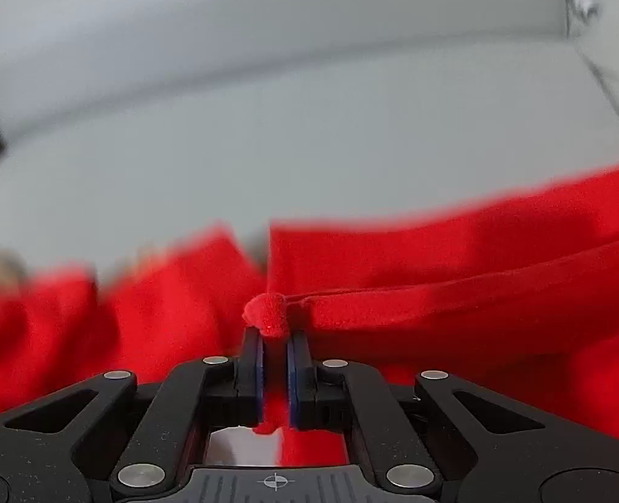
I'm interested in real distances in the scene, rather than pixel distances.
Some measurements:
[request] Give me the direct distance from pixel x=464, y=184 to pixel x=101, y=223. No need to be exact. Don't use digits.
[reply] Thirty-one centimetres
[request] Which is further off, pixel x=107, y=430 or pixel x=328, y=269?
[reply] Pixel x=328, y=269
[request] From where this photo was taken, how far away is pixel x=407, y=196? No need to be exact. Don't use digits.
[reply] Thirty-four centimetres
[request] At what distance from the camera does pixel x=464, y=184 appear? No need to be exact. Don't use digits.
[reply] Thirty-four centimetres
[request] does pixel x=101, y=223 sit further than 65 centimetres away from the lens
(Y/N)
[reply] N
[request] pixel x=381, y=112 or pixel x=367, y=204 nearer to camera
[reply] Pixel x=367, y=204
